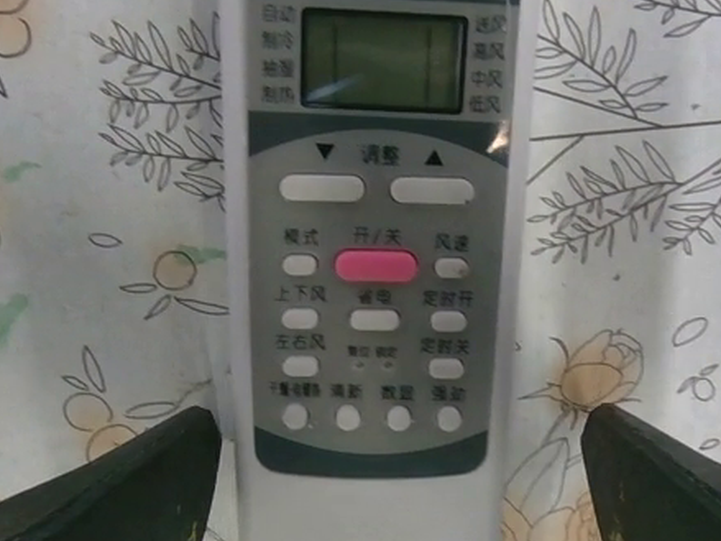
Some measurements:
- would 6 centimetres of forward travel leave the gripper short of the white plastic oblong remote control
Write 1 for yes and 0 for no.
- 0
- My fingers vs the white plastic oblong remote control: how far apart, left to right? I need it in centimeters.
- 0.3 centimetres to the left
